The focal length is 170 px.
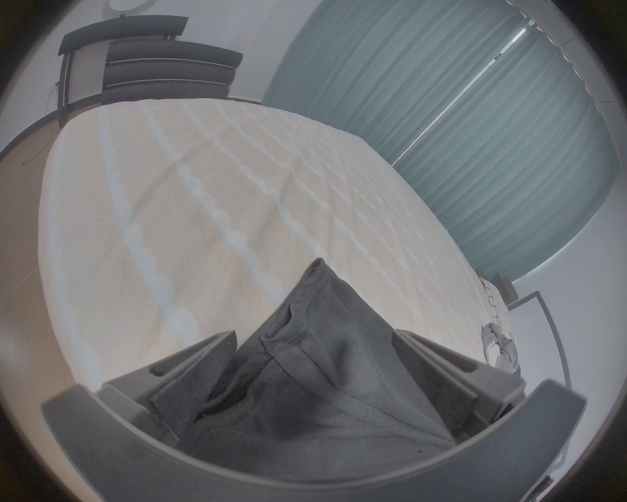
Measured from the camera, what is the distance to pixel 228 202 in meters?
0.170

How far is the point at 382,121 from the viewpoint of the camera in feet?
3.776

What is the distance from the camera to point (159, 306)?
90mm

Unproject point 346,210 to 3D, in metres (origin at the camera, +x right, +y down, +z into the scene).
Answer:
(0.059, -0.073, 0.291)

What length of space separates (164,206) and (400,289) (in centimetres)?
32.9

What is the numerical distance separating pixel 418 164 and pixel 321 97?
42.93 inches

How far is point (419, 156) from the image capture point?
1.144 metres

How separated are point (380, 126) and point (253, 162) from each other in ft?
4.866

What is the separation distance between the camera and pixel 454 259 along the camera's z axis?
65.5cm

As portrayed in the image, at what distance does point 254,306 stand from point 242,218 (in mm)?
92

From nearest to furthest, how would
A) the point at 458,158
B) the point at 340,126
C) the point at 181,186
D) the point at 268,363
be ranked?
the point at 268,363
the point at 181,186
the point at 458,158
the point at 340,126

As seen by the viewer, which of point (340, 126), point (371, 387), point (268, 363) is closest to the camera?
point (268, 363)

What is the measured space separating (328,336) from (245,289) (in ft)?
0.259

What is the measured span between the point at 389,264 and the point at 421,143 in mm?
1431

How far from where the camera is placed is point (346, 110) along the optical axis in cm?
123.7

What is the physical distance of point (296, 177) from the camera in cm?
26.3

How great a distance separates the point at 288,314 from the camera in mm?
134

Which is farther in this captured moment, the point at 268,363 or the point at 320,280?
the point at 320,280

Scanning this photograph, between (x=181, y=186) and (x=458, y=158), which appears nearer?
(x=181, y=186)

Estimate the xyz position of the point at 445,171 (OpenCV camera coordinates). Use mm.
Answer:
(1086, -657, 1091)

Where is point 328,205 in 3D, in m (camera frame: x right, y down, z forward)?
(0.024, -0.074, 0.267)

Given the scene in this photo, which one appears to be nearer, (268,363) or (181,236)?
(268,363)

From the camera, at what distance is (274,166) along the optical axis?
0.253 m
